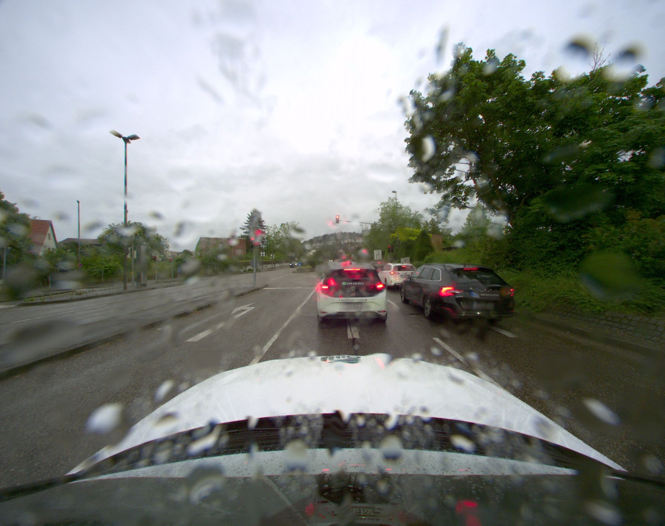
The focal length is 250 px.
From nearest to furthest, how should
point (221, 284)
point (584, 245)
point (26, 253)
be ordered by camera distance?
1. point (584, 245)
2. point (221, 284)
3. point (26, 253)

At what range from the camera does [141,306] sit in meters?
9.41

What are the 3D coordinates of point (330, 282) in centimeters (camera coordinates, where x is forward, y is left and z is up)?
(596, 15, -49)

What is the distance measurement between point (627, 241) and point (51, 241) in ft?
227

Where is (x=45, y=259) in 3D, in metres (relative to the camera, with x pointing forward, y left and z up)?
(34.25, 40.15, 0.35)

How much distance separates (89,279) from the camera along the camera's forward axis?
31290 mm

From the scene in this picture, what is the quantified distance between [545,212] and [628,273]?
3.26 metres

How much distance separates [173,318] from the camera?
22.6 ft

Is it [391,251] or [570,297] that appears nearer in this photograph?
[570,297]

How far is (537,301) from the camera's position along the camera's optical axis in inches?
281

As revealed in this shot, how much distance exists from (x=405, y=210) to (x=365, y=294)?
54.9 metres

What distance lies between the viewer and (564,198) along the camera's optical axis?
8122 mm

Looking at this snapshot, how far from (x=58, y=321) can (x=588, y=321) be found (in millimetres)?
13788

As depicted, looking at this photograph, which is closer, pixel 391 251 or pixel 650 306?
pixel 650 306

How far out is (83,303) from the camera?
36.3 ft

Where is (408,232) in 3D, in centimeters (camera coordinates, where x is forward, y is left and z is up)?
(4843, -1388, 552)

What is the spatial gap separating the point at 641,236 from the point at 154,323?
12413 millimetres

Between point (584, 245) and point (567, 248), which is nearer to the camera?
point (584, 245)

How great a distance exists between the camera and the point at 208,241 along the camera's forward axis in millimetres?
74551

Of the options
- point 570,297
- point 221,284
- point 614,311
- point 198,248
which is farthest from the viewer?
point 198,248

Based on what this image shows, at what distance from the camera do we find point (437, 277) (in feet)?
19.3

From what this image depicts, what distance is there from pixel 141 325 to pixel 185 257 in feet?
123

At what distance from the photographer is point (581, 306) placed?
605 cm
